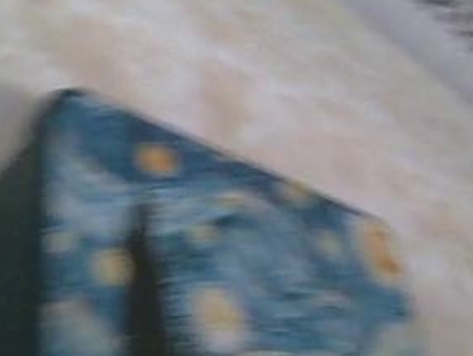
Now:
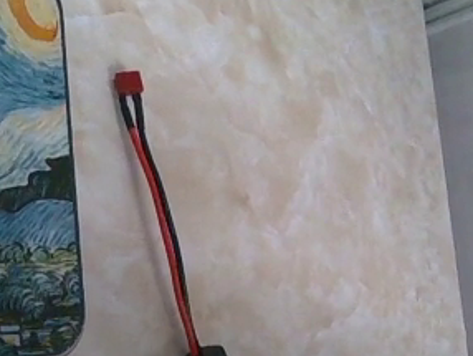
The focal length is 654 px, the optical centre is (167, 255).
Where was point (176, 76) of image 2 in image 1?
[419, 293]
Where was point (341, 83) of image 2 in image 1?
out of view
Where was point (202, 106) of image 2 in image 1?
[442, 317]
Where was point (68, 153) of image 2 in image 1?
out of view
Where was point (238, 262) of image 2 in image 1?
out of view
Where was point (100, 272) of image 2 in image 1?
out of view
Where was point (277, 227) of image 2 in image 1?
out of view
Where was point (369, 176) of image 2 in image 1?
out of view
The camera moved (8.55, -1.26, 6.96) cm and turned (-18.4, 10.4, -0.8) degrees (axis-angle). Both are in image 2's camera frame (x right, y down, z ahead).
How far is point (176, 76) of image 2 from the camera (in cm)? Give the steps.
In image 1: (419, 293)
Lens distortion: small
Without the rotation = (419, 293) rotated by (18.4, -10.4, 0.8) degrees = (296, 85)
Shift in x = 296 − 176 = 120 px
Pixels from centre = 296 − 167 = 129 px
Depth = (focal length × move right − pixels from centre × move ahead) ÷ shift = (654 × 8.55 − 129 × 6.96) ÷ 120 = (5591.7 − 897.84) ÷ 120 = 4693.86 ÷ 120 = 39.1 cm
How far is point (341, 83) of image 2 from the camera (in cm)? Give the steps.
In image 1: out of view, so can't triangulate
Depth by eye ≈ 55.2 cm
